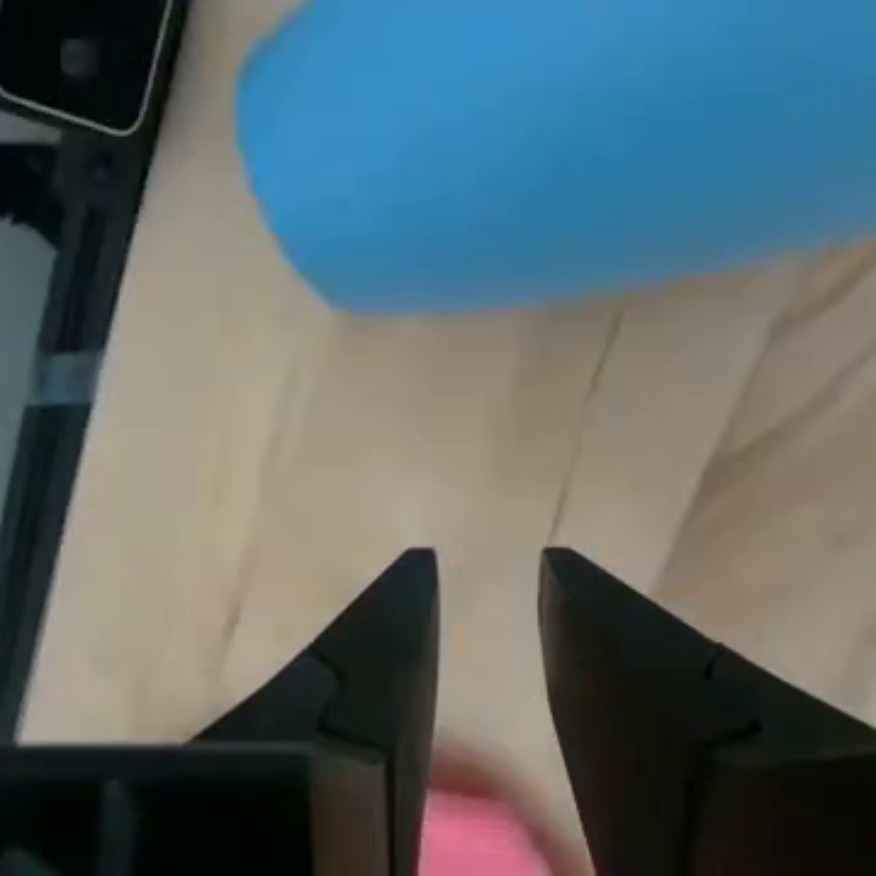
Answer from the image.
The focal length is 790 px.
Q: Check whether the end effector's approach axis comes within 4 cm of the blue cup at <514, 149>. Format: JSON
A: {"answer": false}
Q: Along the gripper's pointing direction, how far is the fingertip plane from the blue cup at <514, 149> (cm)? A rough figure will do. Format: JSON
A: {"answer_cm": 2}
